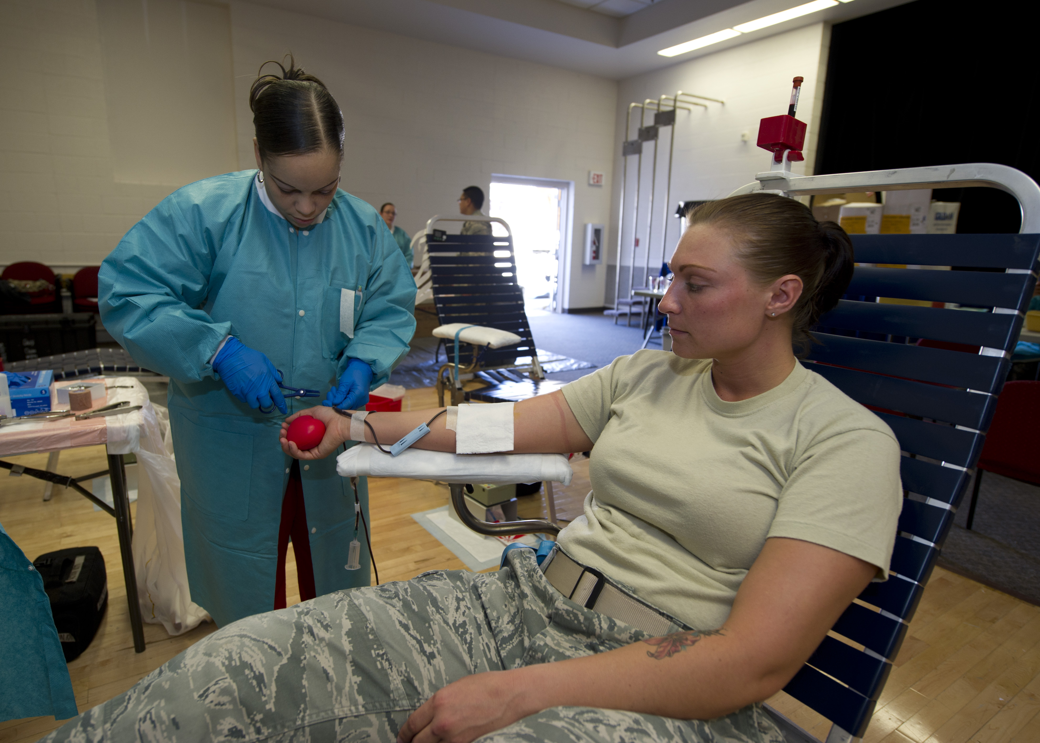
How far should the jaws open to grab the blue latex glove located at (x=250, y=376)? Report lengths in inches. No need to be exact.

About 4 inches.

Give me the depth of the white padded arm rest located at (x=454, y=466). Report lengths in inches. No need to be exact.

About 49 inches.

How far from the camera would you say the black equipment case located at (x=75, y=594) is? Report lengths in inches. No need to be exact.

About 70 inches.

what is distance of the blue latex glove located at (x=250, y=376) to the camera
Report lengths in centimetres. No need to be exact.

About 131 centimetres.

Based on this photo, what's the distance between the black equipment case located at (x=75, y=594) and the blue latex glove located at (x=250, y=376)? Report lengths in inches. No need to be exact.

About 38 inches.

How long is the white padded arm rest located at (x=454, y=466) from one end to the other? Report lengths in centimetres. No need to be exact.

About 42 centimetres.

